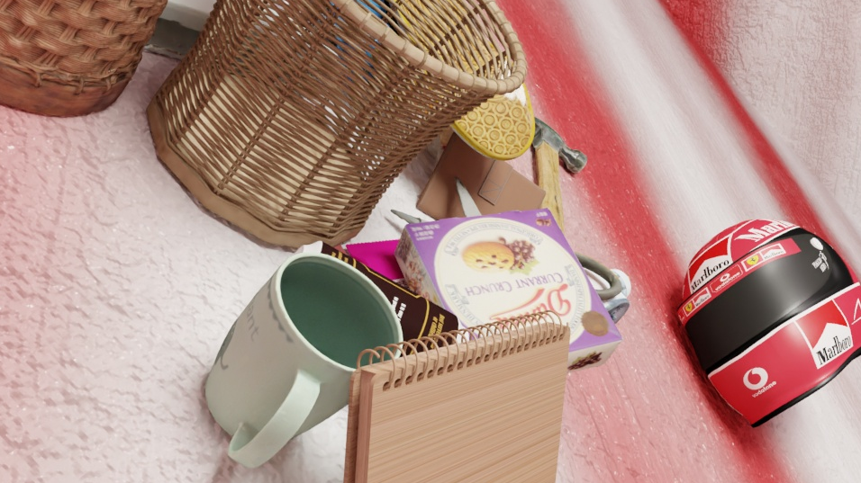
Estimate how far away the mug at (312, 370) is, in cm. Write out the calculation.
Edge pixels: (375, 285), (228, 453)
Real span parallel to the image plane ~ 12.8 cm
Span in the image = sqrt((375 - 228)**2 + (453 - 285)**2) = 223 px
Focal length ~ 830 px
Depth = focal length * real span / span in the image = 830 * 12.8 / 223 = 47.6 cm
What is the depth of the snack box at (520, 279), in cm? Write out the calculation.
Edge pixels: (396, 247), (619, 333)
Real span parallel to the image plane ~ 19.7 cm
Span in the image = sqrt((619 - 396)**2 + (333 - 247)**2) = 239 px
Depth = focal length * real span / span in the image = 830 * 19.7 / 239 = 68.4 cm
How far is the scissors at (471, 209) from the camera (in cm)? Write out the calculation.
Edge pixels: (392, 209), (615, 298)
Real span parallel to the image plane ~ 21.3 cm
Span in the image = sqrt((615 - 392)**2 + (298 - 209)**2) = 240 px
Depth = focal length * real span / span in the image = 830 * 21.3 / 240 = 73.7 cm
